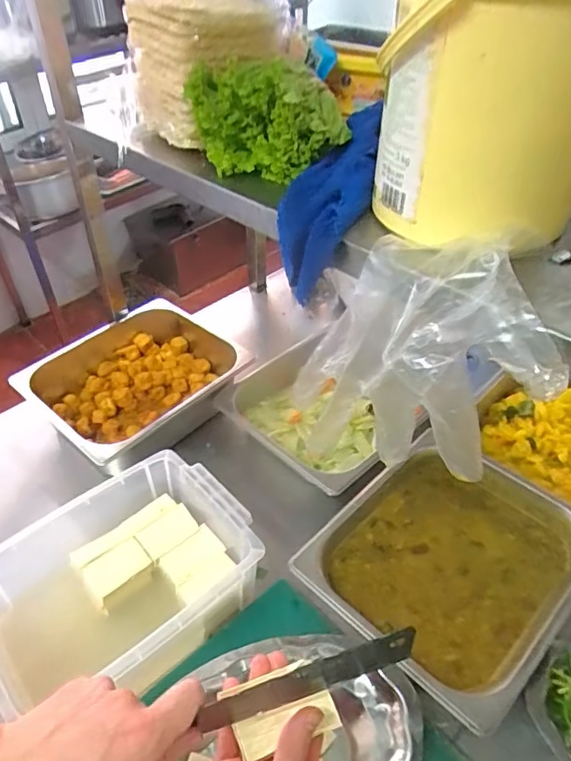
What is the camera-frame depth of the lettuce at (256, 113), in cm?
52.3
